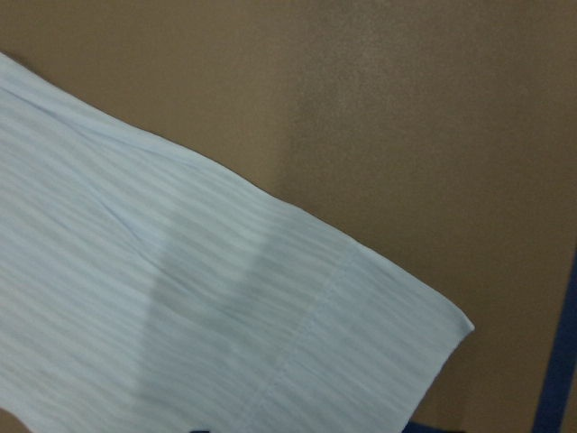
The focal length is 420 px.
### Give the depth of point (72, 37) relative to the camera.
I'd say 6.6 in.

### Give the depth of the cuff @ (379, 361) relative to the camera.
I'd say 6.2 in.

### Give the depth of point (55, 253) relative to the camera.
I'd say 6.4 in.

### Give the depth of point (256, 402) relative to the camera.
I'd say 6.1 in.

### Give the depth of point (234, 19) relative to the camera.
I'd say 6.5 in.

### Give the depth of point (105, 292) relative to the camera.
I'd say 6.3 in.

